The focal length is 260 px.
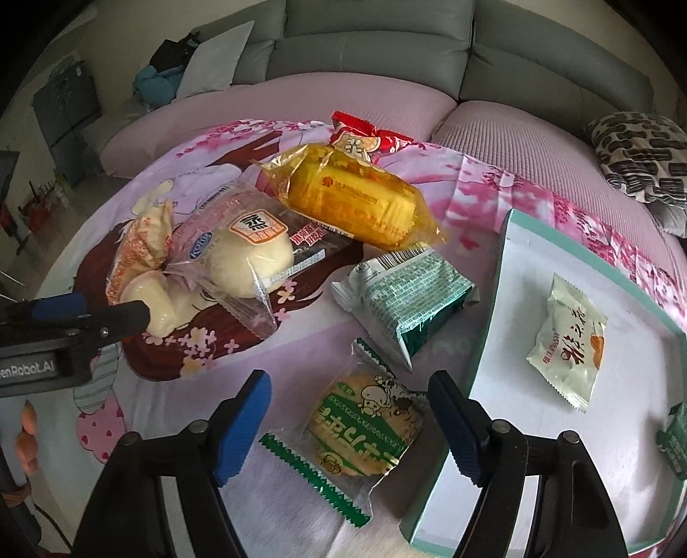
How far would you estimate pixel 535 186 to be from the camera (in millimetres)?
246

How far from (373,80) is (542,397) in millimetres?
840

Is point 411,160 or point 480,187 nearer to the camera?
point 480,187

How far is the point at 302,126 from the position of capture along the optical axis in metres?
0.328

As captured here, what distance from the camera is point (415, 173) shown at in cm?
24.5

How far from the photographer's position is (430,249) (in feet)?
0.534

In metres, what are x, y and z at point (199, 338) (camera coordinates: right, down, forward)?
(-0.101, 0.024, 0.157)

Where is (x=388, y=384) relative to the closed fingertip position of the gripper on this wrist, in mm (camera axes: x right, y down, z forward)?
(18, 2, -9)

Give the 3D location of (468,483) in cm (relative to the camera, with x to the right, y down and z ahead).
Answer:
(6.3, 9.5, 10.4)

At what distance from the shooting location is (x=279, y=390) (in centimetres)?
13.9

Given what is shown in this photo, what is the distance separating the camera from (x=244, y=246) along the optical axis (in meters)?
0.135

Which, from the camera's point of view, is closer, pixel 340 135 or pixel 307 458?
pixel 307 458

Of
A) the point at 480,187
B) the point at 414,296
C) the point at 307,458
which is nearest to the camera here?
the point at 307,458

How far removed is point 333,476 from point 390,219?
5.54 inches

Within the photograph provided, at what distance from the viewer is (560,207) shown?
0.223 meters

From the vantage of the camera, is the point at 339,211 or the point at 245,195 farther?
the point at 245,195

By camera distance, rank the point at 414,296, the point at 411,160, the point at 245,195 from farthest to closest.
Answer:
the point at 411,160, the point at 245,195, the point at 414,296

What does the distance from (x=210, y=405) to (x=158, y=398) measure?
0.043m

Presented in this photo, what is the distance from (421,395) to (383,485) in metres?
0.051

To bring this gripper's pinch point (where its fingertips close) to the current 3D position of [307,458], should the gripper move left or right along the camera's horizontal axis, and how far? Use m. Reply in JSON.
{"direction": "left", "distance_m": 0.020}

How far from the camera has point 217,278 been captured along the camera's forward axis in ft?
0.447

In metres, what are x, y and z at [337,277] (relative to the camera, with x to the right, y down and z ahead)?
(-0.007, -0.017, 0.178)

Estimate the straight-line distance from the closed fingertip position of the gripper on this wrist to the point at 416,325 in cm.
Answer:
4.2

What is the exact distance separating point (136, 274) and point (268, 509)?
7.45 inches

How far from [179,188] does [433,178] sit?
0.281 metres

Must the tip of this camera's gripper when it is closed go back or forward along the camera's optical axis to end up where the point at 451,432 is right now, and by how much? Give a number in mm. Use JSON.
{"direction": "back", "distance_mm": 51}

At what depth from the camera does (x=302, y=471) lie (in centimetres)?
10.4
